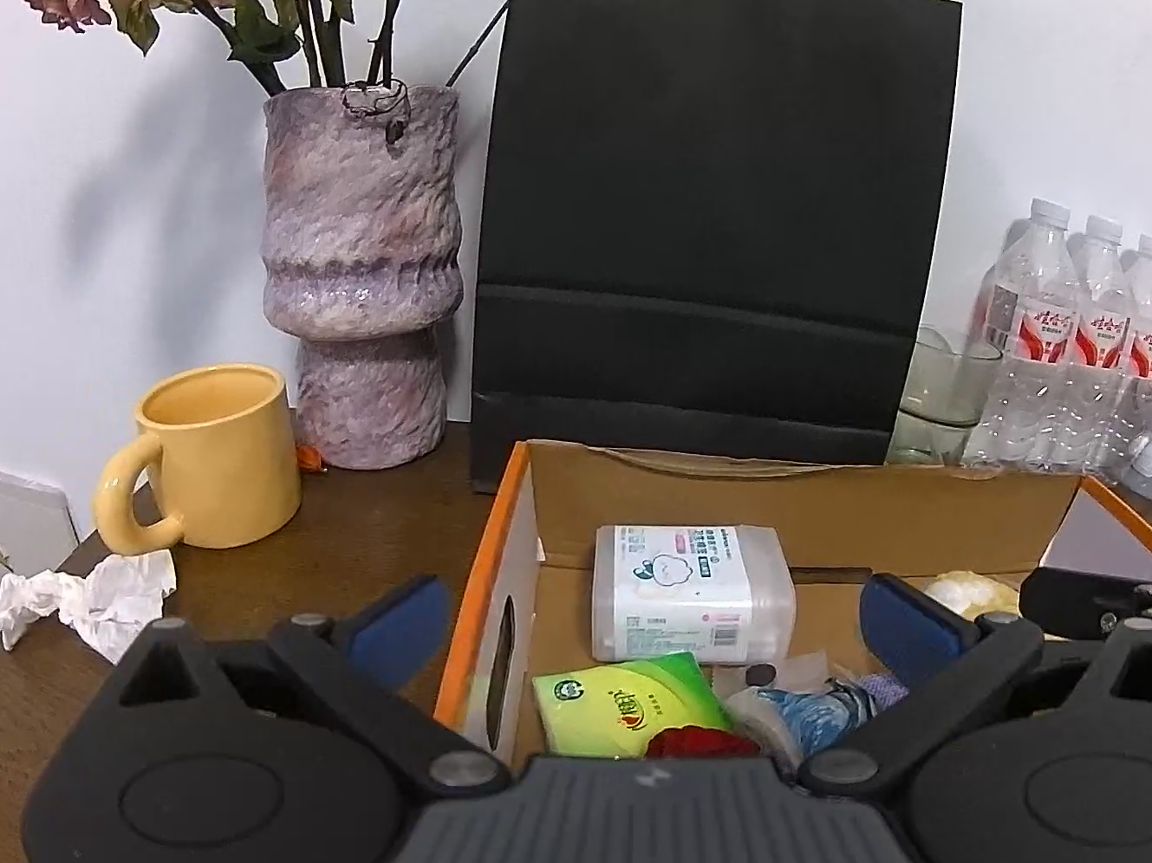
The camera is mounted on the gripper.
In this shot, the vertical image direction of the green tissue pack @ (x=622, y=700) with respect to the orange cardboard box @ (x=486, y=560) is down.
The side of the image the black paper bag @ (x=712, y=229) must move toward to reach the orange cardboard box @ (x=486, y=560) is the left.
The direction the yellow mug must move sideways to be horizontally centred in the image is right.
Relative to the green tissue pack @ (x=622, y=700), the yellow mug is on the left in the image.
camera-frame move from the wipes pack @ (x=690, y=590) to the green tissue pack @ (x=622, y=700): 0.026 m left, 0.035 m down and 0.030 m back
